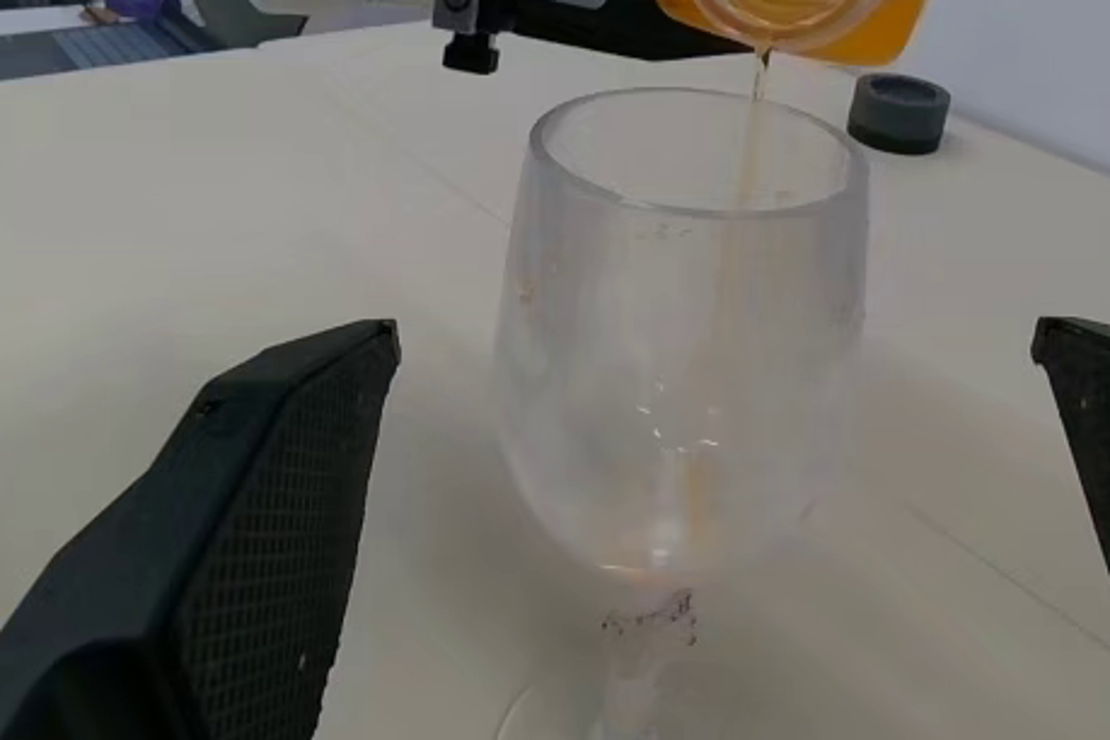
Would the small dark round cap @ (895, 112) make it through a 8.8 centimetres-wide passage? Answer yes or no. Yes
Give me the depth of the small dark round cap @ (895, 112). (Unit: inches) Roughly 24.3 inches
